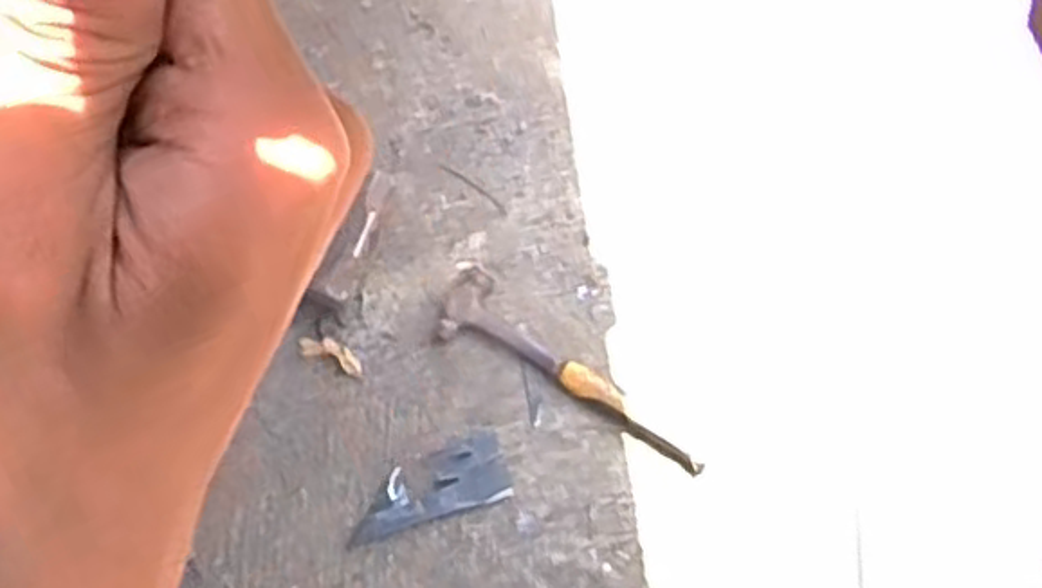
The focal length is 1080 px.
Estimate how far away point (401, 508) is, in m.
1.138
